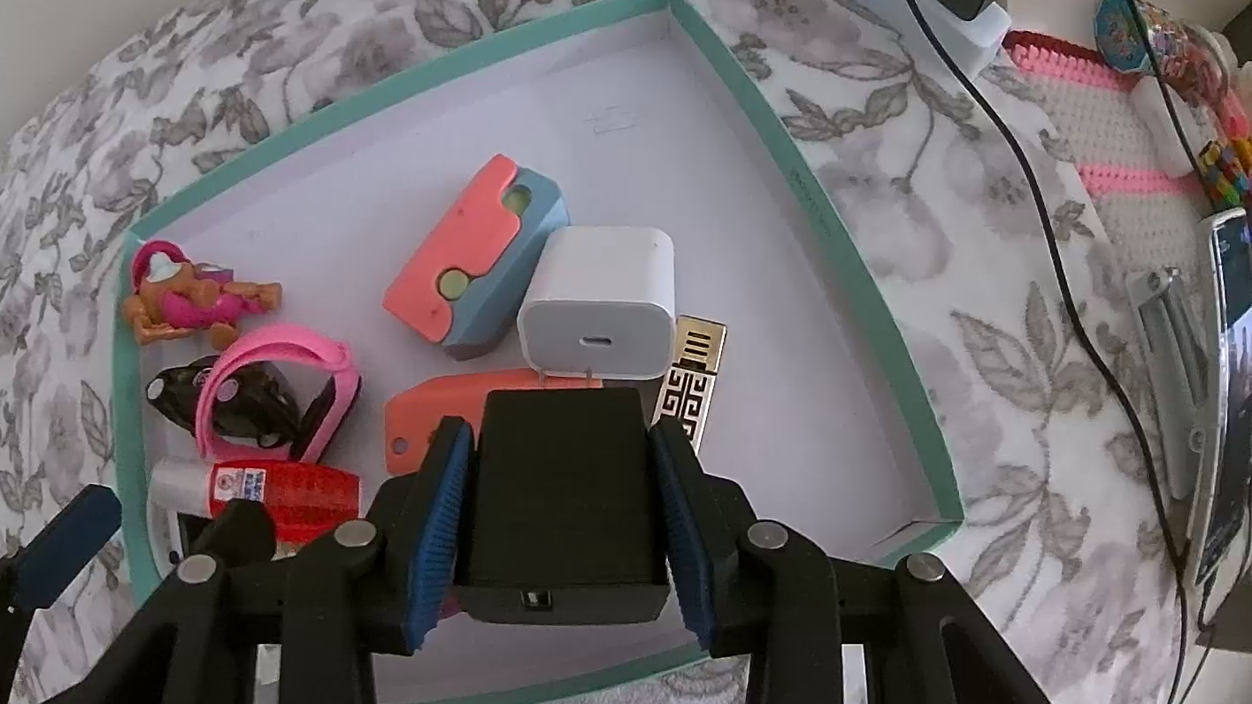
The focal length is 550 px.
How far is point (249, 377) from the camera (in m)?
0.168
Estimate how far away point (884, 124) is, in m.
0.194
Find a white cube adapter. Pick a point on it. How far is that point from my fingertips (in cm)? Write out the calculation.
Where the fingertips would meet: pixel (558, 439), depth ~ 12.9 cm
White cube adapter: pixel (600, 302), depth ~ 13.9 cm
Ahead = object depth - fingertip depth = 13.9 - 12.9 = 1.0 cm
Right of the fingertips ~ 1.1 cm
Down from the fingertips ~ -3.3 cm
Total distance = sqrt(ahead**2 + right**2 + down**2) = sqrt(1.0**2 + 1.1**2 + (-3.3)**2) = 3.6 cm
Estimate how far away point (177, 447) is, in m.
0.197
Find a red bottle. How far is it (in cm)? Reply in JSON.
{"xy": [305, 501], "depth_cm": 14.9}
